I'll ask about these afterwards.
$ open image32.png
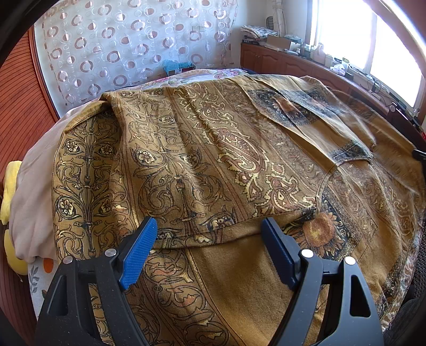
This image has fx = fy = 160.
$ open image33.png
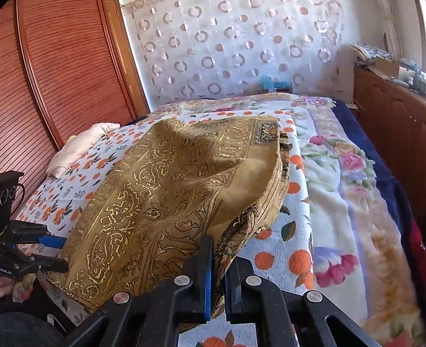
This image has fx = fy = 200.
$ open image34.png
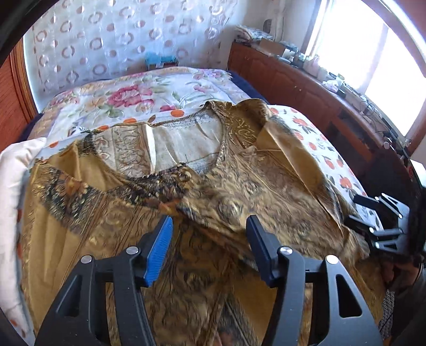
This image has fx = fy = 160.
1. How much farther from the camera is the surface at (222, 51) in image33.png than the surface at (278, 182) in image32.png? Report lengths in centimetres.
157.0 cm
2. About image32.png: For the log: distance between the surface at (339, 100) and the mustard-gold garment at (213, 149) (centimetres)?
Approximately 32.0 cm
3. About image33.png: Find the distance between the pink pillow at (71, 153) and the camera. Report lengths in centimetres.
Approximately 44.7 cm
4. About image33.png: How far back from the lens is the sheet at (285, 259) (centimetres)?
Approximately 15.2 cm
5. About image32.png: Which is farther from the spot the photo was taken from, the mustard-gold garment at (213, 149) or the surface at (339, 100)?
The surface at (339, 100)
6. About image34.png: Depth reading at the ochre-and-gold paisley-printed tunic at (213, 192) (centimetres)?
Approximately 14.7 cm
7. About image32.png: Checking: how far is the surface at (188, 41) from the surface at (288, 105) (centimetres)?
Approximately 176.6 cm
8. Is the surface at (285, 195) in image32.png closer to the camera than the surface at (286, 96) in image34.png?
Yep
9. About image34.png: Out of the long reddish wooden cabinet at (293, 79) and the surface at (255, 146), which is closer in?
The surface at (255, 146)
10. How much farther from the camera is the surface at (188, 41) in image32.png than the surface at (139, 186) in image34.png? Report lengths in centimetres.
115.0 cm
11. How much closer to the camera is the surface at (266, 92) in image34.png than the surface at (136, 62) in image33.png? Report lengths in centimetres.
63.4 cm
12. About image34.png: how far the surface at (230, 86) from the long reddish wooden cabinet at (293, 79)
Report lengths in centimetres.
Approximately 58.0 cm
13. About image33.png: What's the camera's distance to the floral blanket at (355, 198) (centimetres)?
Approximately 47.0 cm
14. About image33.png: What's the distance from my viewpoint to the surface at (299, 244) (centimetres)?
Approximately 16.2 cm
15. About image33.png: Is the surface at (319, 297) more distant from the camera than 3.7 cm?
Yep
